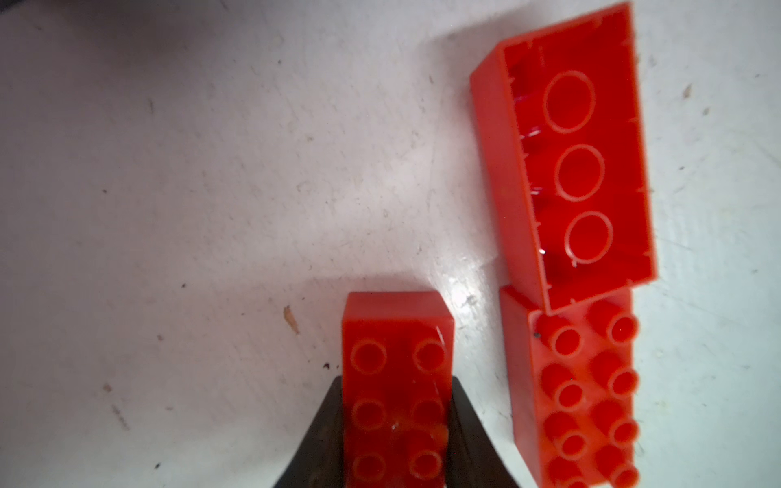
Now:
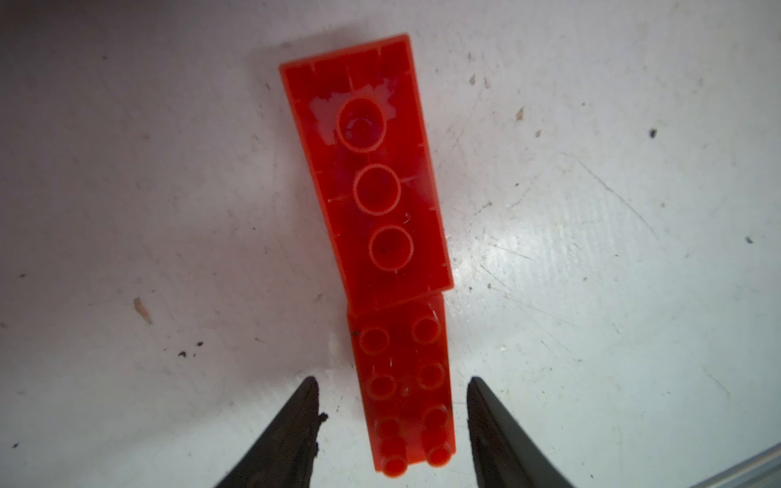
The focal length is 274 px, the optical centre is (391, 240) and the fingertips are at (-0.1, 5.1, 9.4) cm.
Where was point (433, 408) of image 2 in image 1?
[624, 421]
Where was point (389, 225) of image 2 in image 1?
[589, 211]
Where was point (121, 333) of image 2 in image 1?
[268, 344]
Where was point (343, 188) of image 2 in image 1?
[537, 173]
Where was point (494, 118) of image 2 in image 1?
[659, 98]
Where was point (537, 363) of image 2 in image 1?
[698, 370]
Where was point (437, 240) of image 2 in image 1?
[642, 227]
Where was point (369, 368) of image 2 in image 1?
[559, 374]
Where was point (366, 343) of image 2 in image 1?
[559, 345]
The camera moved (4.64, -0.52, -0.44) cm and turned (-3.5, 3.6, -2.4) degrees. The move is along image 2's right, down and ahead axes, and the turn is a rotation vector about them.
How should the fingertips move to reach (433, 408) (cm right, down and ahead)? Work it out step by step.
Same point in image 1: (624, 421)
Lens distortion: small
Corrected for the turn = (624, 421) rotated by (3.5, -3.6, 2.4) degrees = (581, 398)
Parallax in x = 581 - 433 = 148 px
Pixels from centre = 581 - 391 = 190 px
Depth = (focal length * move right - pixels from centre * move ahead) / parallax = (274 * 4.64 - 190 * (-0.44)) / 148 = (1271.36 - (-83.6)) / 148 = 1354.96 / 148 = 9.2 cm
Right of the camera ~ 1.4 cm
Down from the camera ~ 5.2 cm
Offset = (right, down, depth) - fingertips = (1.4, 5.2, 9.2) - (-0.1, 5.1, 9.4) = (1.5, 0.1, -0.2) cm
Is that point where the fingertips would close? yes
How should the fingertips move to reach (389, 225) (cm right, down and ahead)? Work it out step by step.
Same point in image 1: (589, 211)
Lens distortion: small
Corrected for the turn = (589, 211) rotated by (3.5, -3.6, 2.4) degrees = (567, 203)
Parallax in x = 567 - 389 = 178 px
Pixels from centre = 567 - 391 = 176 px
Depth = (focal length * move right - pixels from centre * move ahead) / parallax = (274 * 4.64 - 176 * (-0.44)) / 178 = (1271.36 - (-77.44)) / 178 = 1348.8 / 178 = 7.6 cm
Right of the camera = (x - centre x) * depth / focal length = (389 - 391) * 7.6 / 274 = -0.1 cm
Down from the camera = (y - centre y) * depth / focal length = (225 - 240) * 7.6 / 274 = -0.4 cm
Offset = (right, down, depth) - fingertips = (-0.1, -0.4, 7.6) - (-0.1, 5.1, 9.4) = (0.0, -5.5, -1.8) cm
Is that point where the fingertips would close? no
